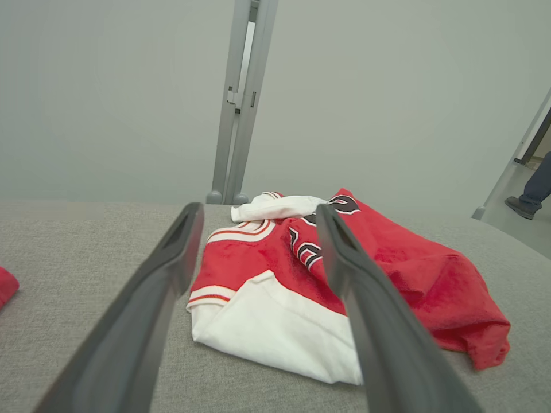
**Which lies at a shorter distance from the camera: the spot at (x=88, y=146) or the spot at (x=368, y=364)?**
The spot at (x=368, y=364).

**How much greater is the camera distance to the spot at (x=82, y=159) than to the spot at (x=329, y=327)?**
Approximately 36.1cm.

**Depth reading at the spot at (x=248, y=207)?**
Approximately 37.7cm.

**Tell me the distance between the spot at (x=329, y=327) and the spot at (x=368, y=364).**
Approximately 16.5cm.

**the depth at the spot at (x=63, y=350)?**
Approximately 18.0cm.

